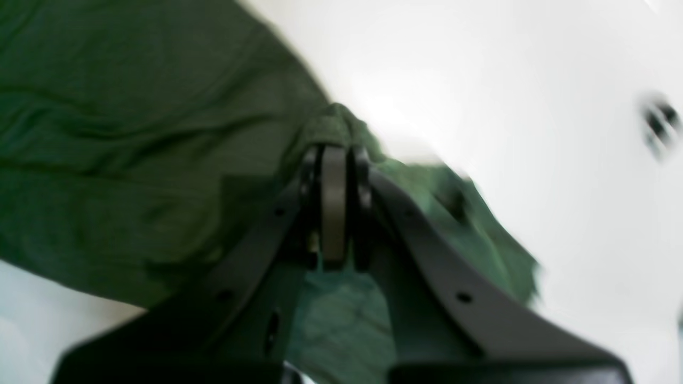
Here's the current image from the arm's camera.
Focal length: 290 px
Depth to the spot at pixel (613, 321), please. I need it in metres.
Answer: Looking through the camera, the spot at pixel (613, 321) is about 0.284 metres away.
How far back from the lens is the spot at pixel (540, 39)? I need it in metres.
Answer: The range from the camera to the spot at pixel (540, 39) is 0.242 metres.
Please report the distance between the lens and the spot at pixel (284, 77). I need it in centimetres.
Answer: The spot at pixel (284, 77) appears at a camera distance of 19.0 centimetres.
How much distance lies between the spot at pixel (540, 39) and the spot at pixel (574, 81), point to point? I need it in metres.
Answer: A straight line from the spot at pixel (540, 39) to the spot at pixel (574, 81) would be 0.048 metres long.
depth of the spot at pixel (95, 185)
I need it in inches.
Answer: Relative to the camera, the spot at pixel (95, 185) sits at a depth of 7.2 inches.
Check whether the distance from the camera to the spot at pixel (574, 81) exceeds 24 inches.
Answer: Nope.
